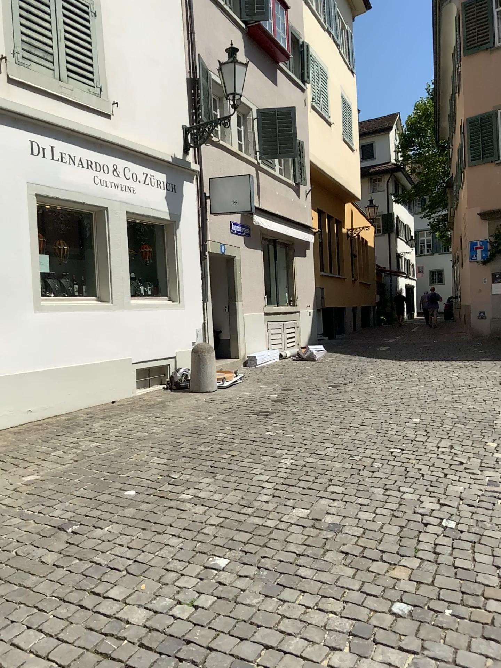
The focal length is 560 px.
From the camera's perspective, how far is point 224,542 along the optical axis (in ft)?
10.3

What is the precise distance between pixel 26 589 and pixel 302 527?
5.03 ft

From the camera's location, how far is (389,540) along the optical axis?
3.12 meters

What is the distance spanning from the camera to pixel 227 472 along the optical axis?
4.45 m

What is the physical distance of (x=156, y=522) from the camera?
3.45 metres

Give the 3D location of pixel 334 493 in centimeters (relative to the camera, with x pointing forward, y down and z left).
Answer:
(386, 112, -57)

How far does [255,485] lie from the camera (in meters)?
4.10

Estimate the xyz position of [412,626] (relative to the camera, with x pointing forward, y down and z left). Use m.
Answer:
(2.36, 1.25, -0.68)

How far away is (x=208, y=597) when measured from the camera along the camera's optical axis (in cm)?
258

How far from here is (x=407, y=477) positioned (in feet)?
13.6

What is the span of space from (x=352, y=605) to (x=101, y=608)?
1.13 metres

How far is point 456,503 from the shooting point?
11.9 ft

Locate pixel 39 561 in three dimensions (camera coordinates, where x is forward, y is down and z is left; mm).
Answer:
(2986, 1229, 1140)

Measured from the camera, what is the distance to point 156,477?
14.3ft
